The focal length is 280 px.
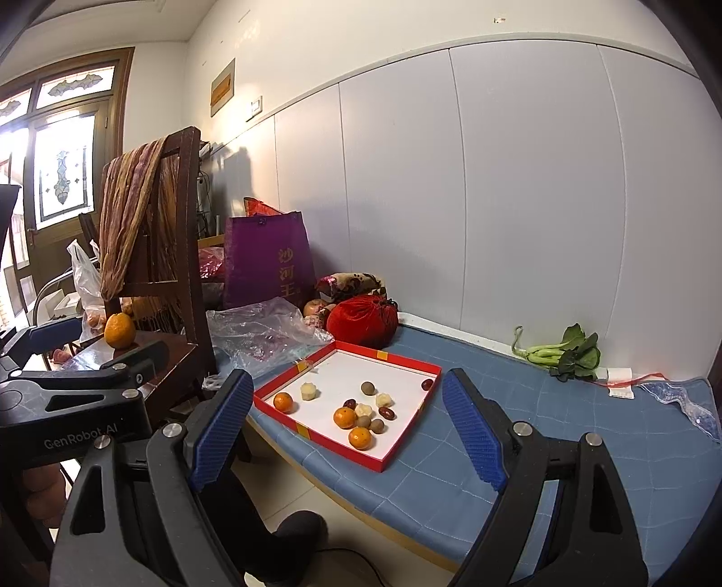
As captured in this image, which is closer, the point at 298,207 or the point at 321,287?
the point at 321,287

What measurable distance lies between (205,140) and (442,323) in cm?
187.7

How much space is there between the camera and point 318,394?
0.486 m

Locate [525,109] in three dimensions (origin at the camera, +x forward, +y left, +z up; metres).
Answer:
(0.393, -0.376, 0.389)

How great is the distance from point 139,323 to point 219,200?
1.123m

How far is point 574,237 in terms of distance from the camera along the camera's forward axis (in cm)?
41.3

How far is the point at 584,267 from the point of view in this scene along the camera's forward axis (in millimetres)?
412

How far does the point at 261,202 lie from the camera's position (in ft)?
3.813

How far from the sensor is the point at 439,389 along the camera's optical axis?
0.480m

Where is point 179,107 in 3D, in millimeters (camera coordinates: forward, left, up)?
(1813, 1577, 1770)

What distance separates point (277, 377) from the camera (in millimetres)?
496

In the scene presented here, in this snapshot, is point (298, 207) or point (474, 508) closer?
point (474, 508)

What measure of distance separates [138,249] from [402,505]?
0.714 metres

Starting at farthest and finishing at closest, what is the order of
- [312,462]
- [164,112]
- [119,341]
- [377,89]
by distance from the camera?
[164,112], [377,89], [119,341], [312,462]

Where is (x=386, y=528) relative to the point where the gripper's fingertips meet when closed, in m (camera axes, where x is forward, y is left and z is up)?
(0.124, -0.049, -0.254)

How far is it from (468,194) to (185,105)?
2556 mm

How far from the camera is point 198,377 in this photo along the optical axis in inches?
20.04

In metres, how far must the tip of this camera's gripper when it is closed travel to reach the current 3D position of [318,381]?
0.421

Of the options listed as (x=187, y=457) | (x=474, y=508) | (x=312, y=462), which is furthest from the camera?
(x=312, y=462)

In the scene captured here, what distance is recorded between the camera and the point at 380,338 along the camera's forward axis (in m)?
0.623

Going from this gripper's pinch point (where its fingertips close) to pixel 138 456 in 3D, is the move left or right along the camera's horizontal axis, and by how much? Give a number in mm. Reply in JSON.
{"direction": "left", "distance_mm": 68}

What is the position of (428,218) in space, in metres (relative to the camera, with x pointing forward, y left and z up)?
(0.653, -0.203, 0.189)

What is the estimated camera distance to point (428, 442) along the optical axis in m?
0.363

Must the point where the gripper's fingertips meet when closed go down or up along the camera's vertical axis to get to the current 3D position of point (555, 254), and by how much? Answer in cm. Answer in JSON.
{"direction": "up", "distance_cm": 12.1}

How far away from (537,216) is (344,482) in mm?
592

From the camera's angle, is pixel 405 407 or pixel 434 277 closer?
pixel 405 407

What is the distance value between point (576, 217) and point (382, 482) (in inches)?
22.97
